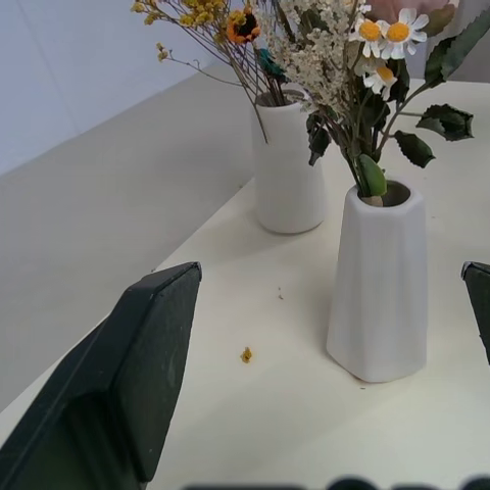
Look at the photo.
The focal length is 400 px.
Is it the shorter vase at (379, 310) or the taller vase at (290, 188) that's closer to the camera? Return JSON. -> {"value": "shorter vase"}
Could a parallel gripper set to 30 mm close around the shorter vase at (379, 310)? Return JSON. -> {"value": false}
